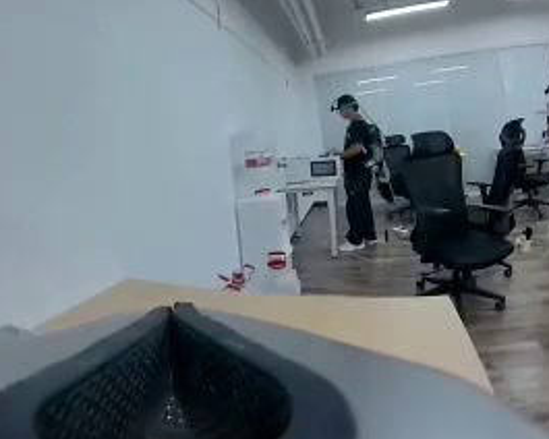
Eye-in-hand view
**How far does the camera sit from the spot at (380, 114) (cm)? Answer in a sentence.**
The camera is separated from the spot at (380, 114) by 442.8cm.

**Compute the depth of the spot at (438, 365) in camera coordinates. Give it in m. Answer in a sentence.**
The range from the camera to the spot at (438, 365) is 0.560m.

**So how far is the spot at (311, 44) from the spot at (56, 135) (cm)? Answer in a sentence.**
The direct distance between the spot at (311, 44) and the spot at (56, 135) works out to 412.6cm.

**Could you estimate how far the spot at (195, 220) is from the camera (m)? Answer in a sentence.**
Looking through the camera, the spot at (195, 220) is about 1.529m away.

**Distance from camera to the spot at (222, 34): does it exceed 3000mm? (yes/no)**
no

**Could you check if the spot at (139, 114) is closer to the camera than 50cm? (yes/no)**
no

